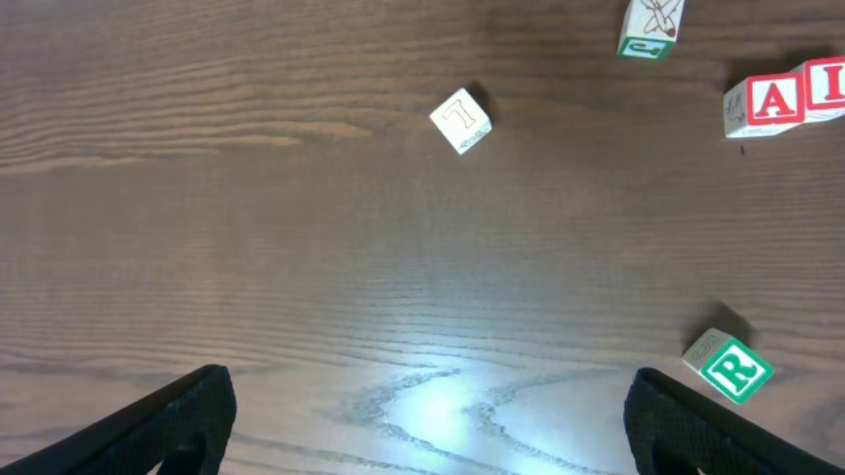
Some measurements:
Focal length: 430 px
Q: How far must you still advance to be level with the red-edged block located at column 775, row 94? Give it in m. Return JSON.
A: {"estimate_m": 0.188}
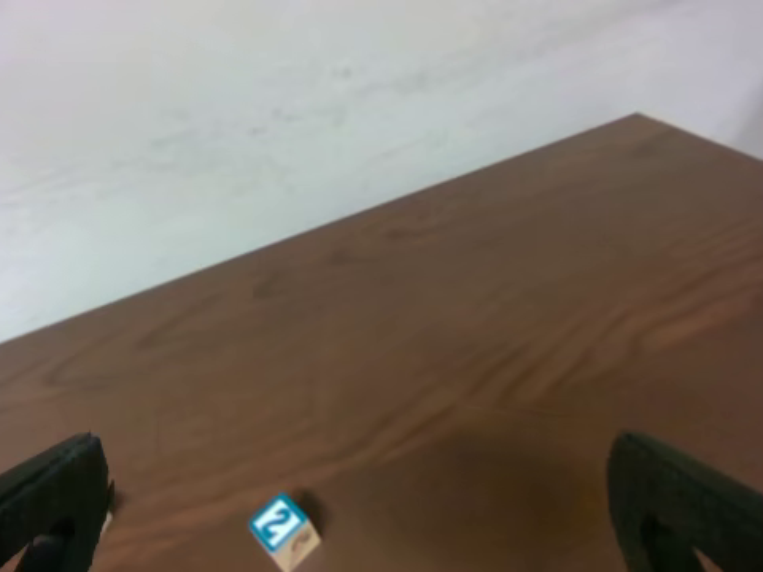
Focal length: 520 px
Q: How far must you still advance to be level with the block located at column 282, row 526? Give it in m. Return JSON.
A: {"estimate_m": 0.158}
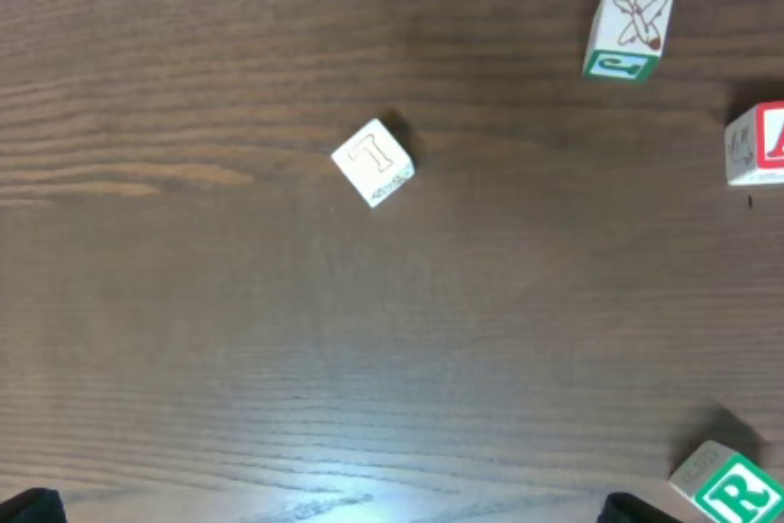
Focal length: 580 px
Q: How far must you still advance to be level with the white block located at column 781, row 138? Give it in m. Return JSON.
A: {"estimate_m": 0.186}
